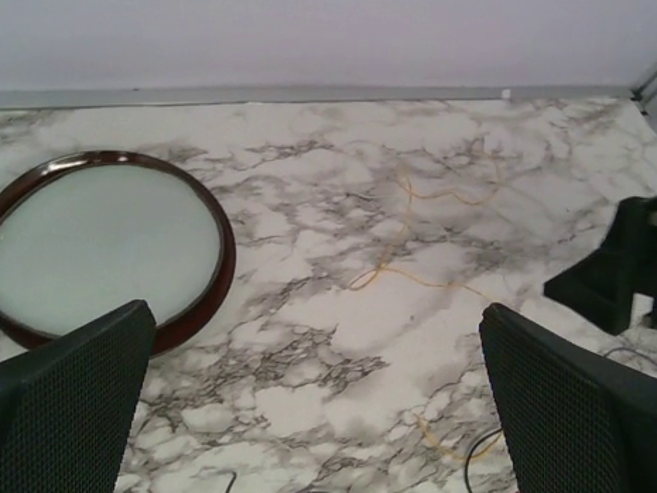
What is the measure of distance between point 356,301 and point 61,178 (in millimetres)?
284

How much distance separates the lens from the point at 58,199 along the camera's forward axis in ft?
1.512

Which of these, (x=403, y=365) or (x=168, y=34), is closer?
(x=403, y=365)

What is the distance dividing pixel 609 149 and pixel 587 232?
17.8 centimetres

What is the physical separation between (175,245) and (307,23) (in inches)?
11.71

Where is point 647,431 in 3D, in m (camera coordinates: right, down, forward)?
(0.043, 0.025, 0.075)

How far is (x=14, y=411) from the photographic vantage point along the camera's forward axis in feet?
0.273

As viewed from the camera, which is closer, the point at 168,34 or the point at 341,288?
the point at 341,288

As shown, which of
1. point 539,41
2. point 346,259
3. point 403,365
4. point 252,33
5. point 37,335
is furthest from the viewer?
point 539,41

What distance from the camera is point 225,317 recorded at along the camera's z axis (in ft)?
1.573

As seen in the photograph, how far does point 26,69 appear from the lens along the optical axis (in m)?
0.547

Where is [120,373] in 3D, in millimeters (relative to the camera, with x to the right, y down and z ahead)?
(-48, 29, 126)

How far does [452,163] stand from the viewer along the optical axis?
0.665 metres

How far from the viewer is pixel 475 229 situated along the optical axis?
61.8 centimetres

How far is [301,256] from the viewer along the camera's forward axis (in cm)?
53.5

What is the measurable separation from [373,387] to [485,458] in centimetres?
11.4

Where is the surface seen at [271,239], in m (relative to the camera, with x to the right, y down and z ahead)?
(-0.055, -0.007, 0.535)

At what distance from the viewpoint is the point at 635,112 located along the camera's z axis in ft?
2.753

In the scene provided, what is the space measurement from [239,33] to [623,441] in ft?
1.927

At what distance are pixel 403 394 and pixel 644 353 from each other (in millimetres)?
293

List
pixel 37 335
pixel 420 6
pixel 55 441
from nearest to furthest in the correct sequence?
pixel 55 441, pixel 37 335, pixel 420 6

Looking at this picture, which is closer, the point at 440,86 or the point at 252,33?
the point at 252,33

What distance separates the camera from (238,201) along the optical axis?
1.792ft
